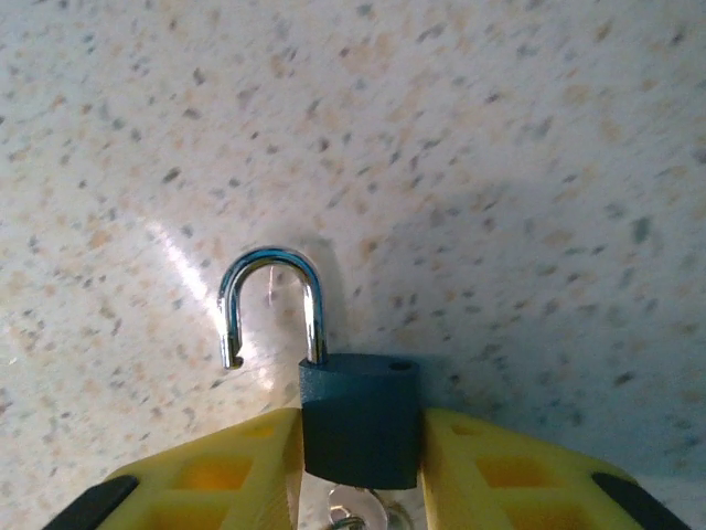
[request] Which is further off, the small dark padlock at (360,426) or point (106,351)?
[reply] Point (106,351).
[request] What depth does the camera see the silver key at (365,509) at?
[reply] 0.097 metres.
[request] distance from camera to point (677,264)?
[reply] 0.080 metres.
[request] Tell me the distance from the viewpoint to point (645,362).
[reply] 0.084 metres.
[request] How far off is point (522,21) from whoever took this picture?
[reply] 0.079 metres.
